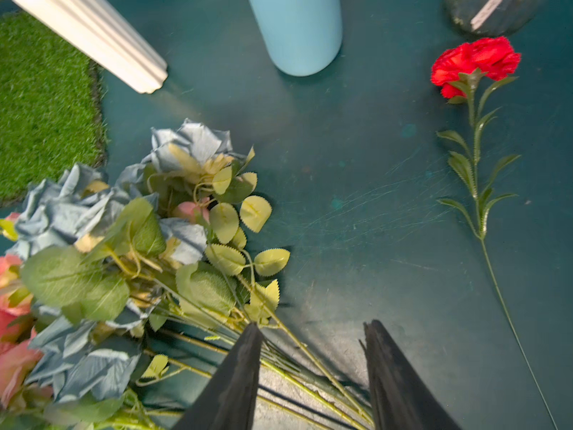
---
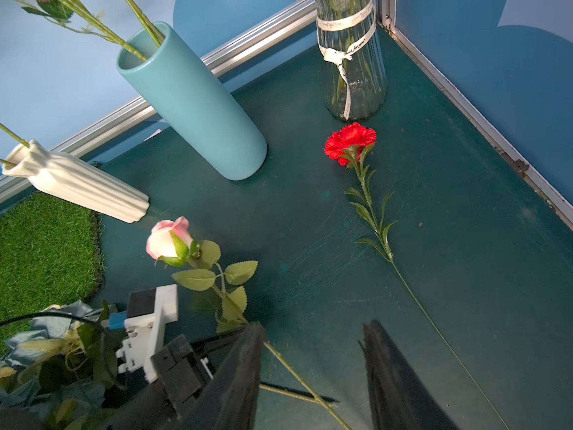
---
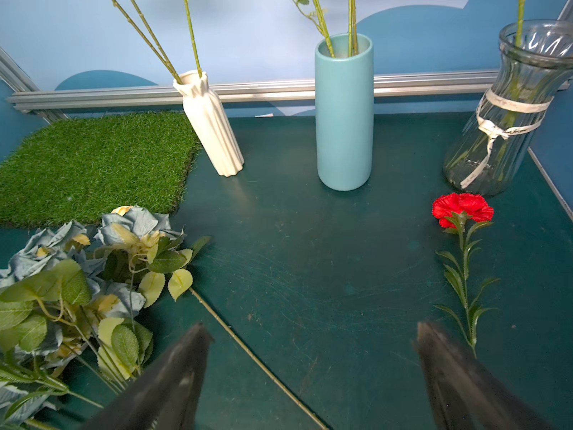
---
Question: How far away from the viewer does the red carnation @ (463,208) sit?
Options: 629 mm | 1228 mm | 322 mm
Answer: 322 mm

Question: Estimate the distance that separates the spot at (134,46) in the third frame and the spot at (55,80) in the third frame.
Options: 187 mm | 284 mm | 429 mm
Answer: 284 mm

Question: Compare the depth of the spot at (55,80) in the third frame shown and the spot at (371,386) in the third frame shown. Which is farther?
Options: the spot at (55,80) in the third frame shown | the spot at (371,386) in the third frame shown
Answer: the spot at (55,80) in the third frame shown

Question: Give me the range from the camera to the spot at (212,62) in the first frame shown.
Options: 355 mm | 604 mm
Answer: 355 mm

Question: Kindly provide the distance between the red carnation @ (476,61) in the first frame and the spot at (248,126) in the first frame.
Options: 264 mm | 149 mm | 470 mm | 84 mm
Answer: 264 mm

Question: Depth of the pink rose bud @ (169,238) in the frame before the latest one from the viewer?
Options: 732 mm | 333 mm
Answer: 333 mm

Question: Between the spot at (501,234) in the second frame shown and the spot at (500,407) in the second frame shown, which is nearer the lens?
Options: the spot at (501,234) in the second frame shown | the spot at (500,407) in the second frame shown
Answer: the spot at (500,407) in the second frame shown

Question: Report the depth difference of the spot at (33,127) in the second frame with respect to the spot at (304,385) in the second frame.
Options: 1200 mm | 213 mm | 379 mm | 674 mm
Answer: 213 mm

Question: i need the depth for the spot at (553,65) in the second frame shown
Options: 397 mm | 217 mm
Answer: 217 mm

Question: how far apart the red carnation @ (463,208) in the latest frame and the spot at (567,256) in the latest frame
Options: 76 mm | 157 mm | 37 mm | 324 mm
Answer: 157 mm

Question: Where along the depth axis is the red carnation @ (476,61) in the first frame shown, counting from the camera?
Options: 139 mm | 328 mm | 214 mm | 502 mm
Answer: 214 mm

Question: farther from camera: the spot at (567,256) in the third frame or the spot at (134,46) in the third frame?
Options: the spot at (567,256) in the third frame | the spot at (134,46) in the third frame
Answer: the spot at (134,46) in the third frame

